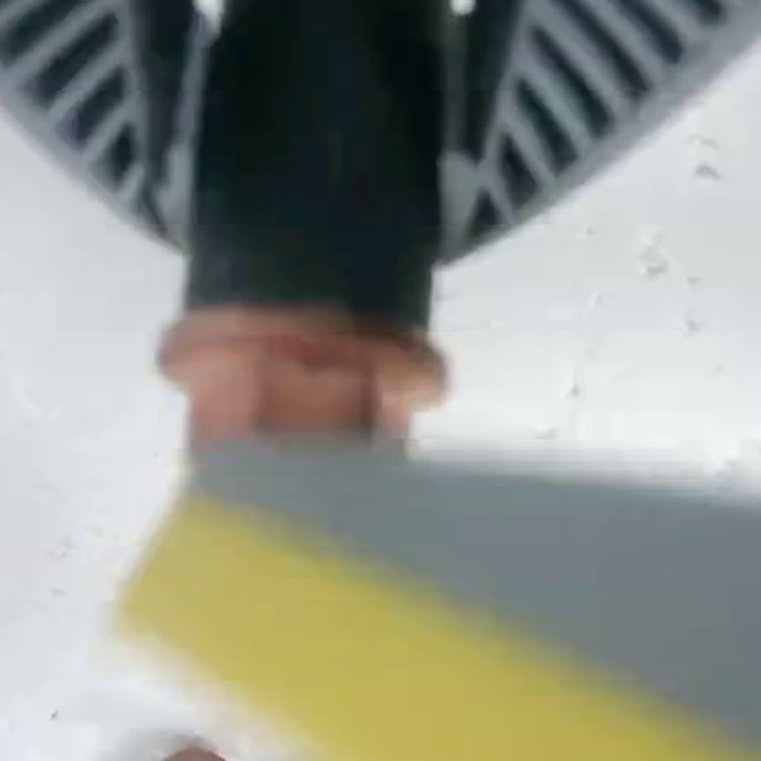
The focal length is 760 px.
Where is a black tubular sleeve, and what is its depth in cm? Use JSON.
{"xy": [315, 191], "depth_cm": 10.6}
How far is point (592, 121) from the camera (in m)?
0.103
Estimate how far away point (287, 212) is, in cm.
10.6
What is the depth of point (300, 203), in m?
0.106
